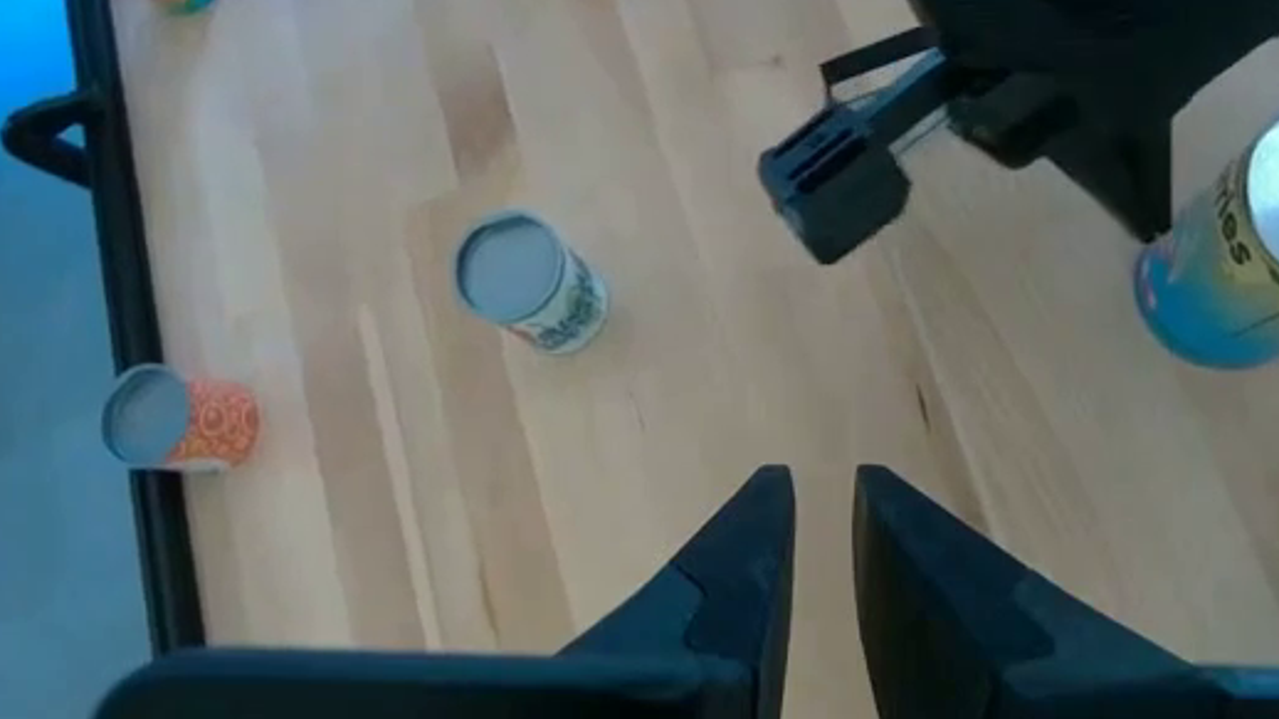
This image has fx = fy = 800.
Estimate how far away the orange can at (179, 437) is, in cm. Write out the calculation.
Physical size ≈ 5.7 cm
Endpoints: (177, 471), (183, 379)
Apparent size = √((183 - 177)² + (471 - 379)²) = 92 px
Distance from the camera = focal length × physical size / apparent size = 800 × 5.7 / 92 = 49.6 cm
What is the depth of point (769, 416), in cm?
48.8
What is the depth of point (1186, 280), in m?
0.28
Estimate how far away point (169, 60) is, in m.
0.61
